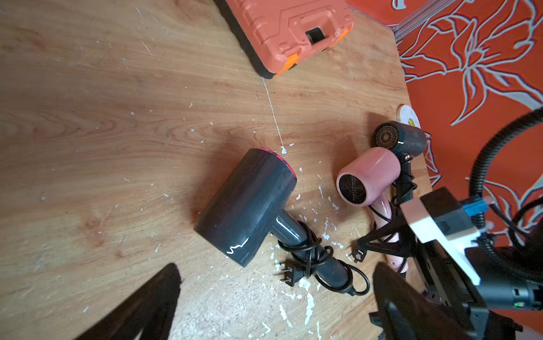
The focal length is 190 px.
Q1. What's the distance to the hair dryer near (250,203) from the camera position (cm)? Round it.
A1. In camera coordinates, the hair dryer near (250,203) has a depth of 20 centimeters.

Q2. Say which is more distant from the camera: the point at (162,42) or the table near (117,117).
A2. For the point at (162,42) versus the table near (117,117), the deeper object is the point at (162,42).

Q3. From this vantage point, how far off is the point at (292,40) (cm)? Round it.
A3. Looking through the camera, the point at (292,40) is about 29 centimeters away.

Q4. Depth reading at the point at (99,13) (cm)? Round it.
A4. As far as I can tell, the point at (99,13) is 21 centimeters from the camera.

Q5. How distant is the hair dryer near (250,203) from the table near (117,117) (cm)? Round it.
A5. The distance of the table near (117,117) from the hair dryer near (250,203) is about 17 centimeters.

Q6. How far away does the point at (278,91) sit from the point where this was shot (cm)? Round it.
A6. Relative to the camera, the point at (278,91) sits at a depth of 33 centimeters.

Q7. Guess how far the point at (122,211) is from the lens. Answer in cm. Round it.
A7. As far as I can tell, the point at (122,211) is 19 centimeters from the camera.

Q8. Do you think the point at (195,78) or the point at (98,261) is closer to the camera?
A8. Of the point at (98,261) and the point at (195,78), the one nearer the lens is the point at (98,261).

